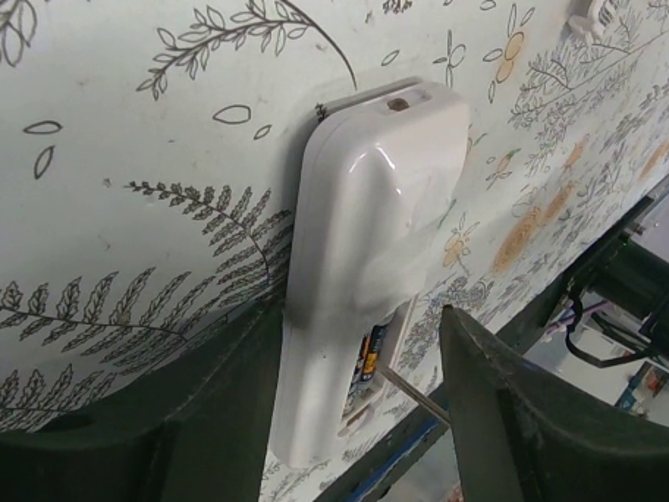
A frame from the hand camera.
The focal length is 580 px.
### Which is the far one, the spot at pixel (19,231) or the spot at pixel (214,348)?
The spot at pixel (214,348).

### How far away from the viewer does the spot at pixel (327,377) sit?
16.1 cm.

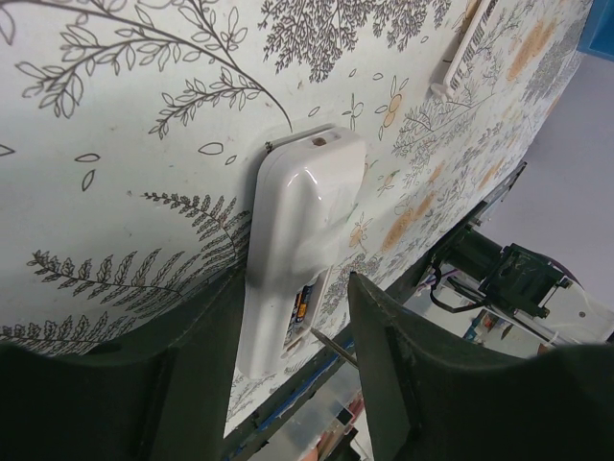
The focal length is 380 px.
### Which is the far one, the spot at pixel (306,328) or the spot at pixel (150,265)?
The spot at pixel (306,328).

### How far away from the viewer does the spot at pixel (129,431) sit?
5.7 cm.

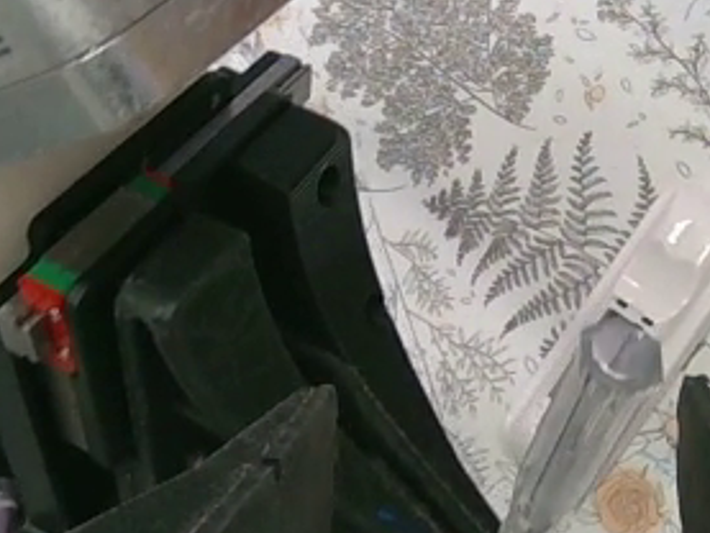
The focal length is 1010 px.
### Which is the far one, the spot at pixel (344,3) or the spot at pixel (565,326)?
The spot at pixel (344,3).

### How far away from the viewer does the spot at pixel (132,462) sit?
19.5 cm.

